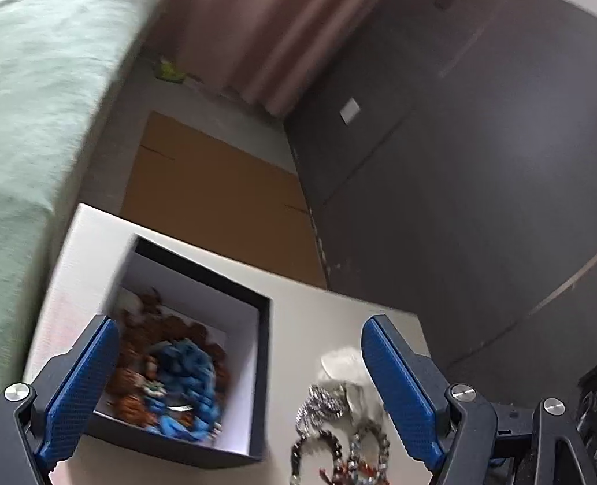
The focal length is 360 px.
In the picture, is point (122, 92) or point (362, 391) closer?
point (362, 391)

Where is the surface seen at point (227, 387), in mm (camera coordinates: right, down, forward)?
(-47, 104, 237)

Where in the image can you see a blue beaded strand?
(187,369)

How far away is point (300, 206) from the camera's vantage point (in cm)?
143.3

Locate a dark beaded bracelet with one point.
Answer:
(307, 470)

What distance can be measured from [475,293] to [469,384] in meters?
0.212

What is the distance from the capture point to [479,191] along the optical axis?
841mm

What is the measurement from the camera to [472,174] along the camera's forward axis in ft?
2.856

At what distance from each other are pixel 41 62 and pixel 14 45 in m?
0.062

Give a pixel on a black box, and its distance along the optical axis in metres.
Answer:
(256, 375), 0.220 metres

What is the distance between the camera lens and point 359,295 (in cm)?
108.7

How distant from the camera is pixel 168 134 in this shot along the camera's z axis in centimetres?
118.3

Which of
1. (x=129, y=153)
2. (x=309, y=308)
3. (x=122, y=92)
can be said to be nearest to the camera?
(x=309, y=308)

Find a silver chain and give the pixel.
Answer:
(320, 402)

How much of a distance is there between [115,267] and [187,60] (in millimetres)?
1478

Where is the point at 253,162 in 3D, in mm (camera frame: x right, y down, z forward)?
(-180, -326, 1416)

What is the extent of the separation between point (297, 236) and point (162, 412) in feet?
3.645

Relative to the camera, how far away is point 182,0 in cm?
119.8

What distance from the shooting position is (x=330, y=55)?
61.35 inches

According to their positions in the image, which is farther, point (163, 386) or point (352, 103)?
point (352, 103)

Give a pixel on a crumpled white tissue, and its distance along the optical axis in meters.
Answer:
(343, 367), 0.321 meters

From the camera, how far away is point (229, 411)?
0.220 meters
